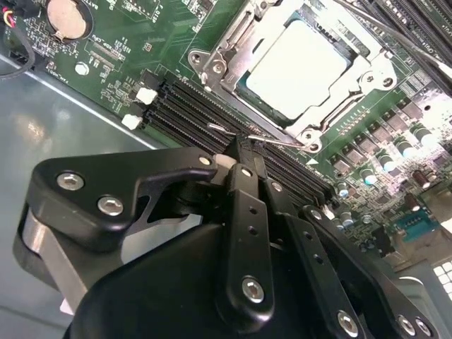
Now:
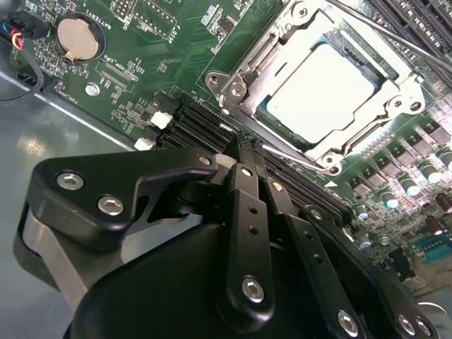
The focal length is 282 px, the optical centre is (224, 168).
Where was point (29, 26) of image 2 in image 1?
[20, 5]
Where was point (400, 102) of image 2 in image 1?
[372, 78]
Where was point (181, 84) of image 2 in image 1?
[165, 63]
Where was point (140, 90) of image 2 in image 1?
[127, 69]
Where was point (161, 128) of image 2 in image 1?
[146, 104]
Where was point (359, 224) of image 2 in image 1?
[340, 202]
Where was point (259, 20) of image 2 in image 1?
out of view
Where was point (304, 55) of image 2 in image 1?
[278, 31]
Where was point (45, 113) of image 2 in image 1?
[37, 90]
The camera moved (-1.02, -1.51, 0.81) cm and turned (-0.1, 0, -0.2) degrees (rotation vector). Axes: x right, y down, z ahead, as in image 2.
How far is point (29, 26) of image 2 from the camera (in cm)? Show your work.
Same point in image 1: (20, 5)
Lens distortion: small
Corrected for the turn = (20, 5) rotated by (0.1, 0, 0.2) degrees = (20, 4)
Disparity in y = 4 − 26 = -22 px
Pixels from centre = 4 − 168 = -164 px
Depth = (focal length × move down − pixels from centre × move ahead) / disparity = (282 × (-1.51) − (-164) × 0.81) / (-22) = (-425.82 − (-132.84)) / (-22) = -292.98 / (-22) = 13.3 cm
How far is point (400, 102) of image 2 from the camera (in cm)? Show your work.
Same point in image 1: (372, 78)
Lens distortion: small
Corrected for the turn = (372, 78) rotated by (0.1, 0, 0.2) degrees = (372, 78)
Disparity in x = 372 − 400 = -28 px
Pixels from centre = 372 − 224 = 148 px
Depth = (focal length × move right − pixels from centre × move ahead) / disparity = (282 × (-1.02) − 148 × 0.81) / (-28) = (-287.64 − 119.88) / (-28) = -407.52 / (-28) = 14.6 cm
